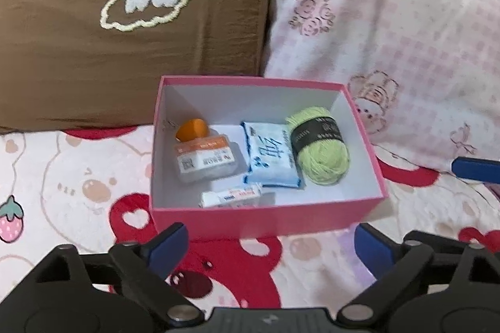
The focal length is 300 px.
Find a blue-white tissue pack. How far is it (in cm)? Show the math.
Pixel: (270, 154)
Opposite edges: (248, 157), (292, 153)
Span in the image = √((292 − 248)² + (157 − 153)²) = 44 px
Real span ≈ 7.0 cm
Depth = focal length × real span / span in the image = 300 × 7.0 / 44 = 47.7 cm
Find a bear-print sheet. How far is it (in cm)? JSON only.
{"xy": [46, 190], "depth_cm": 36.5}
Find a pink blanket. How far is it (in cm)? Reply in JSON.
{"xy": [404, 44], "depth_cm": 42.5}
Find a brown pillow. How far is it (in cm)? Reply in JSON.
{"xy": [114, 28], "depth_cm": 38.0}
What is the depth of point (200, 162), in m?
0.414
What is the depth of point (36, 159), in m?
0.387
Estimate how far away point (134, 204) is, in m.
0.389
